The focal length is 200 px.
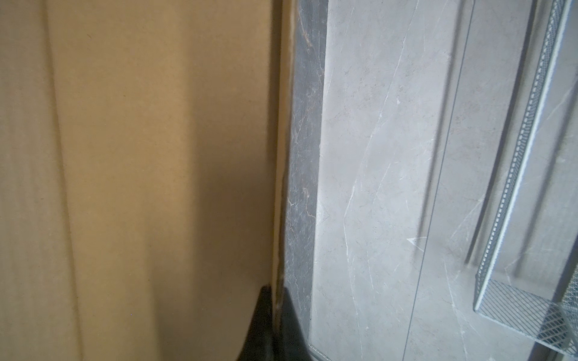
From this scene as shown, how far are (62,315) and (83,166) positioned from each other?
9.2 centimetres

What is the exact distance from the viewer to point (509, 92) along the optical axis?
0.320 metres

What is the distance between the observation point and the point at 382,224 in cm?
44.8

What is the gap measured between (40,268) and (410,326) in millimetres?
608

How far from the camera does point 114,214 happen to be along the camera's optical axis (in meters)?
0.114

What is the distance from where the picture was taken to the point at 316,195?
470 mm

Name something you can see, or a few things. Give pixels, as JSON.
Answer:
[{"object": "white mesh basket", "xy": [516, 187]}]

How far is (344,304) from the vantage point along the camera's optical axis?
53.1 cm

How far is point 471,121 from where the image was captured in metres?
0.346

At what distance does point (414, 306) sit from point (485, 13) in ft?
1.698

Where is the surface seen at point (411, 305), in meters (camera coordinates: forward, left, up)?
(0.447, -0.295, -0.257)

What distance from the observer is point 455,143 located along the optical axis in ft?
1.185

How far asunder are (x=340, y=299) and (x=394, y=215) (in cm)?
25.7

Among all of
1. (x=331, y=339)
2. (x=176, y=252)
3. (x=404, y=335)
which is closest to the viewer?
(x=176, y=252)

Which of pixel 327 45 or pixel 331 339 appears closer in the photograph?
pixel 327 45

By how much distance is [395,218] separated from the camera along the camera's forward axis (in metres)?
0.432

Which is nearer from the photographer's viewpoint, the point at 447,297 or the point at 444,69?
the point at 444,69

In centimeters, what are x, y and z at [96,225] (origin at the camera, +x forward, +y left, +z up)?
(11.8, 10.5, -2.4)
